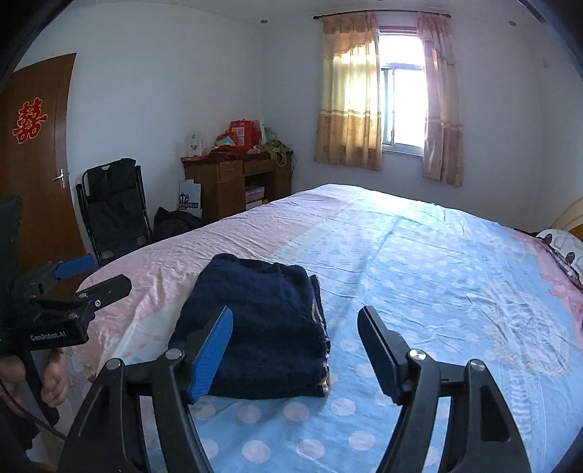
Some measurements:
quick q: the spot at pixel (223, 106) under 4 meters from the cam? True or false? True
I'd like the distance from the camera to the spot at pixel (290, 87). No need to be exact. About 2.2 meters
ok so the spot at pixel (164, 399) and the spot at pixel (394, 132), which one is further away from the camera in this shot The spot at pixel (394, 132)
Find the real distance, not the image one, between the spot at pixel (282, 429) and the spot at pixel (164, 399). No need to be exact. About 0.2 meters
What's the distance from my viewpoint to the spot at pixel (225, 114)? No need to be exact. About 2.1 meters
How much more distant from the viewpoint is the spot at pixel (106, 184) than the spot at pixel (282, 429)? No need to be exact. About 1.1 meters
